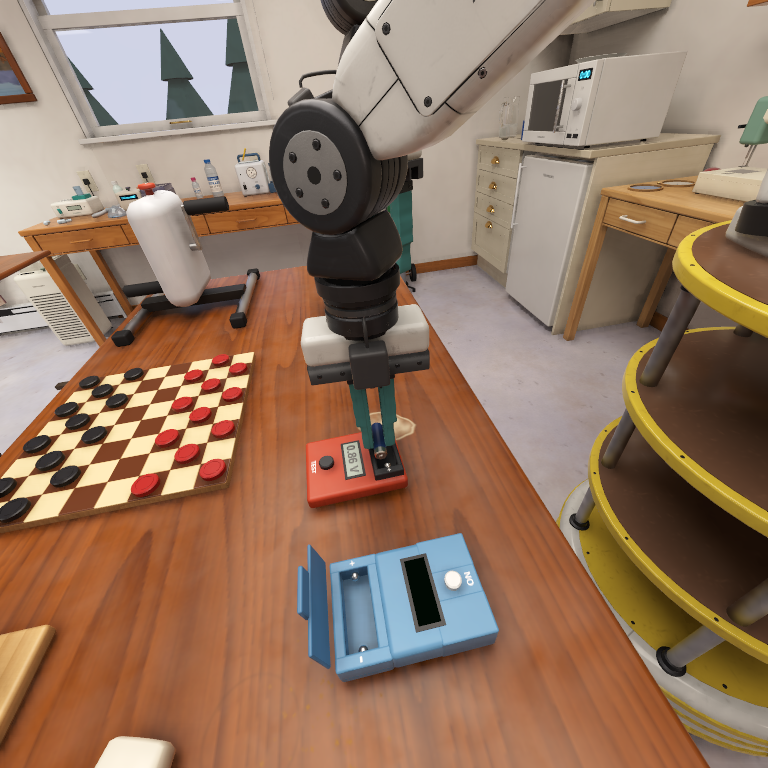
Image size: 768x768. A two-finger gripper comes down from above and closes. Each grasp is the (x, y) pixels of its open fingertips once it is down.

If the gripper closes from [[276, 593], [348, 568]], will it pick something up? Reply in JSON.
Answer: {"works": true}

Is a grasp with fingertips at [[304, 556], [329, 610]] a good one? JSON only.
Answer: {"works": false, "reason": "slips"}

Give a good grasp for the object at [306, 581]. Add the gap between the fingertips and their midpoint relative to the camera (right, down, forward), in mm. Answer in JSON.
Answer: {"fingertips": [[291, 610], [335, 599]], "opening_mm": 33, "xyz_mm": [-53, 168, 262]}

